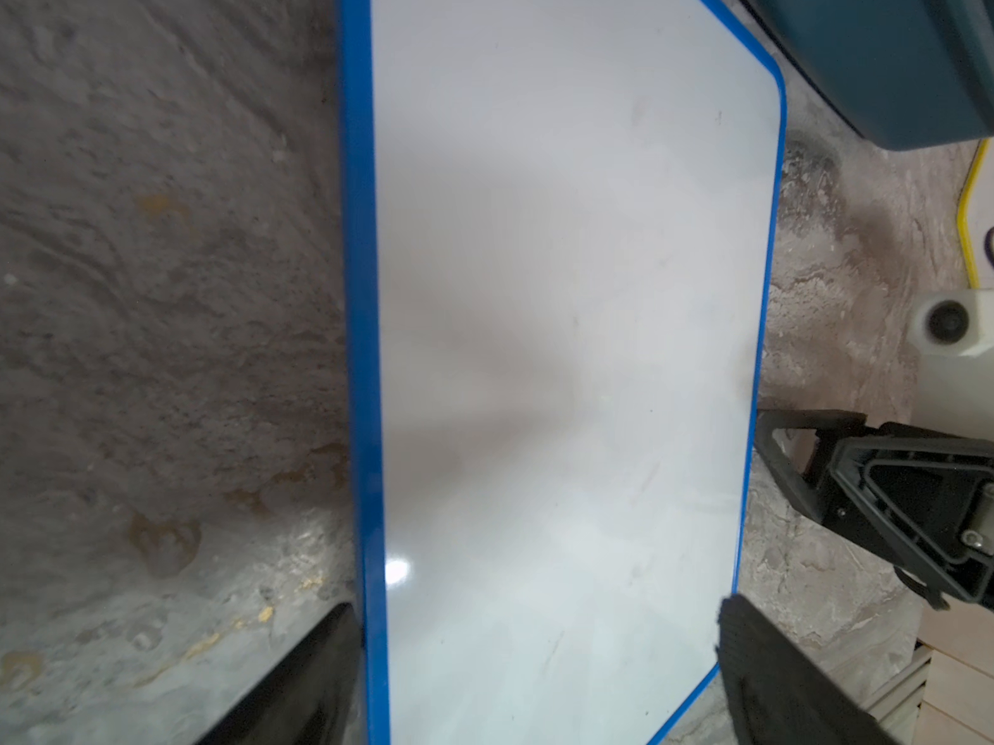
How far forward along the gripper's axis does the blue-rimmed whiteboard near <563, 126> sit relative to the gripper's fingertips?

3.4 in.

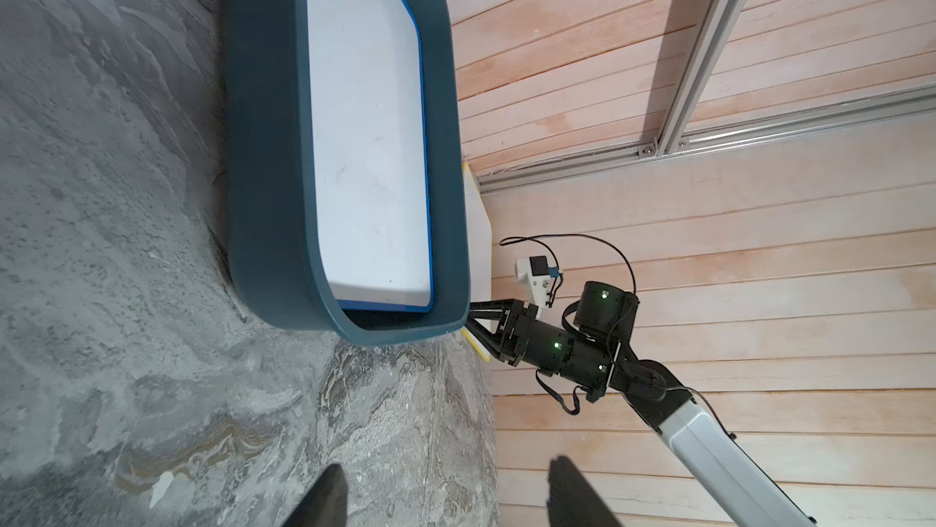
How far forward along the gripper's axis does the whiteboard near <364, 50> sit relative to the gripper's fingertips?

11.7 in.

